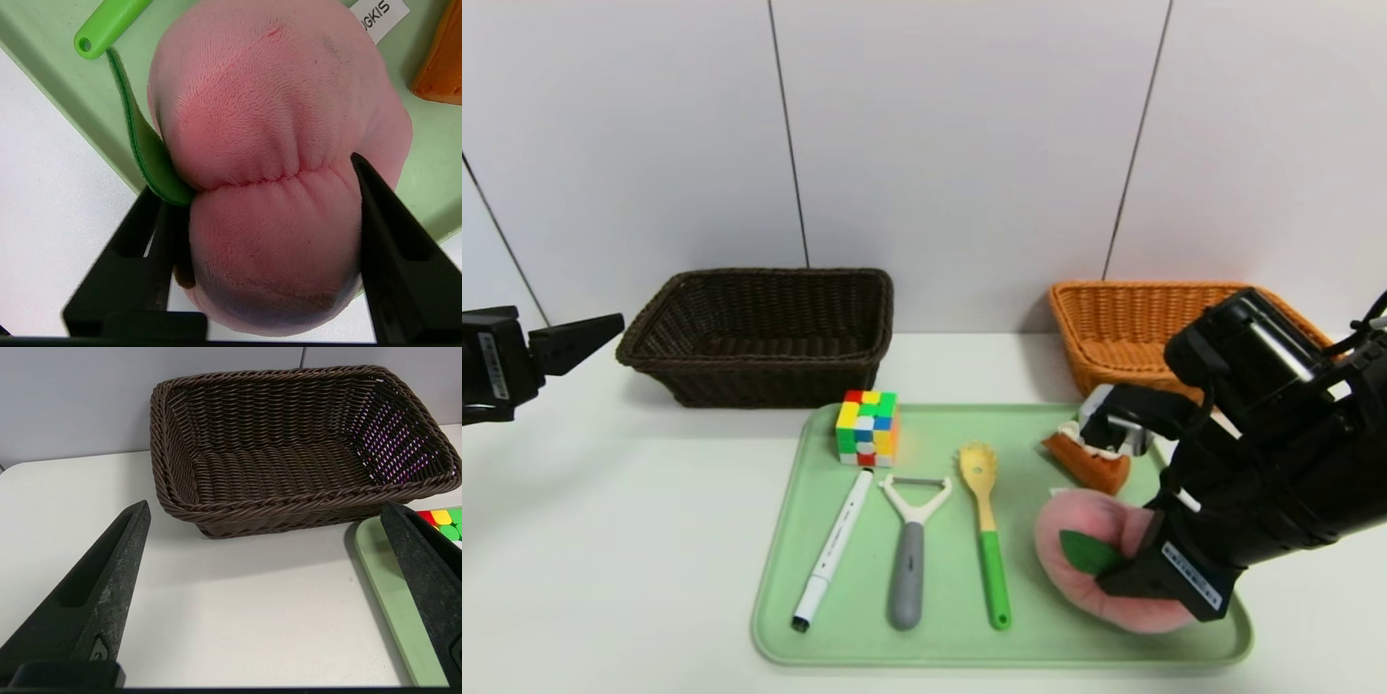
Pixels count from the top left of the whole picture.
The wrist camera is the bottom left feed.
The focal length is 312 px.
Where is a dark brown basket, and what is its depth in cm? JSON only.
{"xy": [269, 458], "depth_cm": 42.3}
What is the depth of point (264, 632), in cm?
30.2
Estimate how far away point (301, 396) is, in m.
0.39
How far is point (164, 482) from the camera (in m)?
0.28
